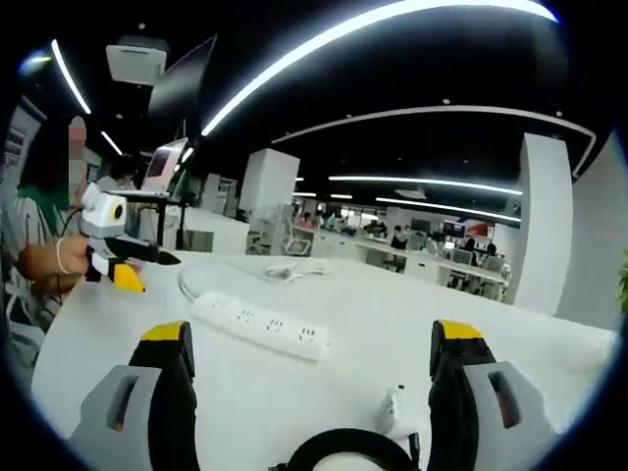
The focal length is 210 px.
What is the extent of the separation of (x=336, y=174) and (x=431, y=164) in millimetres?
2406

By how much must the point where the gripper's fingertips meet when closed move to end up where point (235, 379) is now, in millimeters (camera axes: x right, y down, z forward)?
(-93, 98, 44)

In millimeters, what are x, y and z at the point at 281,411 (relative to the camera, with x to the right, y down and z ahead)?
(-29, 166, 141)

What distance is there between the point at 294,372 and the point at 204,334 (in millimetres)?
134

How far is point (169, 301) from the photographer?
11.21 inches

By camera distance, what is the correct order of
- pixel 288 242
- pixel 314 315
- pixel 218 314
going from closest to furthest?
pixel 218 314, pixel 314 315, pixel 288 242

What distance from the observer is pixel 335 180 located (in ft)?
17.137

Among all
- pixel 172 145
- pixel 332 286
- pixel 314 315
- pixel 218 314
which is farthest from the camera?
pixel 172 145

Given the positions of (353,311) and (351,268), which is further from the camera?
(351,268)

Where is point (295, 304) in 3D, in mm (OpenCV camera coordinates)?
(-34, 146, 419)

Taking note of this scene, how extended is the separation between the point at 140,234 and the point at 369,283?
2.032m

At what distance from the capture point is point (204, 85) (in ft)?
8.344

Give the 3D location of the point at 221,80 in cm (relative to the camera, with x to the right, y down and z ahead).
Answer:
(-146.7, -250.0, 243.2)

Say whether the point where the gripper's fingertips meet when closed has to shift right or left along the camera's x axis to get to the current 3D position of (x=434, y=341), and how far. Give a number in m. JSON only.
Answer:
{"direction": "right", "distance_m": 0.055}

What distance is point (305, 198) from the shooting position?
5.422 meters

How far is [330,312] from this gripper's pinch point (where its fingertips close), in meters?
0.303

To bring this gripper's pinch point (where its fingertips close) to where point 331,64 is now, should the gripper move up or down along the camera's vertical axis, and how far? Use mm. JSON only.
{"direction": "up", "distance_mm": 2246}

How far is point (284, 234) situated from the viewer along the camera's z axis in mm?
4037

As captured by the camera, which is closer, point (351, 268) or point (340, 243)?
point (351, 268)

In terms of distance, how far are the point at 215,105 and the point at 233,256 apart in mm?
3920

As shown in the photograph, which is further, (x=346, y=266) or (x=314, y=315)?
(x=346, y=266)

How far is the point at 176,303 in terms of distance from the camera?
0.288 m

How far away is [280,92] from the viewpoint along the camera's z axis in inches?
110.62

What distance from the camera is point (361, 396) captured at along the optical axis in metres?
0.174

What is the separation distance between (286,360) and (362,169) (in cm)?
522.0

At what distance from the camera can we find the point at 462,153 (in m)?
2.849

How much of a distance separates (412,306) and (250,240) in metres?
4.253
